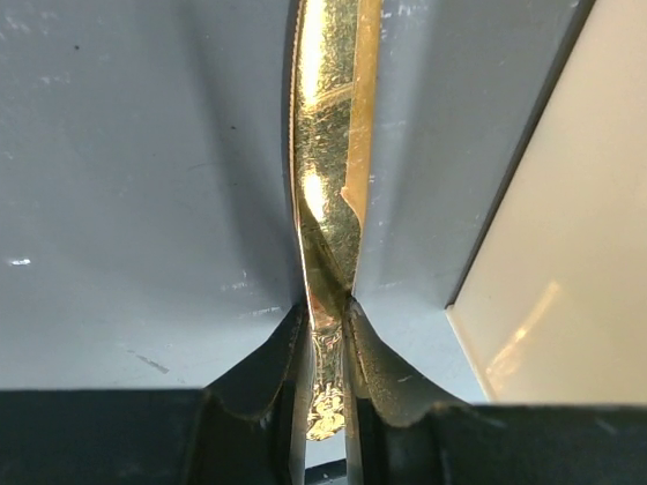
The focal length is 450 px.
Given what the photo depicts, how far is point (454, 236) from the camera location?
13.9 centimetres

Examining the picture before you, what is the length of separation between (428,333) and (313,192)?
10.2 cm

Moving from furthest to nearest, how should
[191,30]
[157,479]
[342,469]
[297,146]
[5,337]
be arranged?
1. [342,469]
2. [5,337]
3. [297,146]
4. [191,30]
5. [157,479]

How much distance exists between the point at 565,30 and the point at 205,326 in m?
0.12

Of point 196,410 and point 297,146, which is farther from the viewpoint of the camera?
point 297,146

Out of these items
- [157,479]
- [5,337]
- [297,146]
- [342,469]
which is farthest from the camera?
[342,469]

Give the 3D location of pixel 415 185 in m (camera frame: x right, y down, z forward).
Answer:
(0.024, -0.015, 0.118)

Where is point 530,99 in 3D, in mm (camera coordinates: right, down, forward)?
(49, -34, 106)

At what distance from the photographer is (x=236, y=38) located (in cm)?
7.9

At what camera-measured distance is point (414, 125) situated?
0.340 feet

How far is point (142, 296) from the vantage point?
12.3 centimetres

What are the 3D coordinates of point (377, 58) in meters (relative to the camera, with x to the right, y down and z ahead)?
(0.010, -0.036, 0.089)

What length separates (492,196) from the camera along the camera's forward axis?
0.13m

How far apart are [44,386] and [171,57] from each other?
12.0cm

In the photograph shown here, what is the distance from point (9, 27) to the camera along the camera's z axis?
69mm

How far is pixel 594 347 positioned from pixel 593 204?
3.3 cm

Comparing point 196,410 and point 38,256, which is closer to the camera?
point 196,410

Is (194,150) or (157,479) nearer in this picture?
(157,479)

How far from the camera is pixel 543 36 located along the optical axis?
0.310 ft

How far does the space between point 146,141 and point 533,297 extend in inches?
4.10

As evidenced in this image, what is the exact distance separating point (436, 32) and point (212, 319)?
0.10 m

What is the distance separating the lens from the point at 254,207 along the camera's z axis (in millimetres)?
109

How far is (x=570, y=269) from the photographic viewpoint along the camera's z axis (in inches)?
4.25
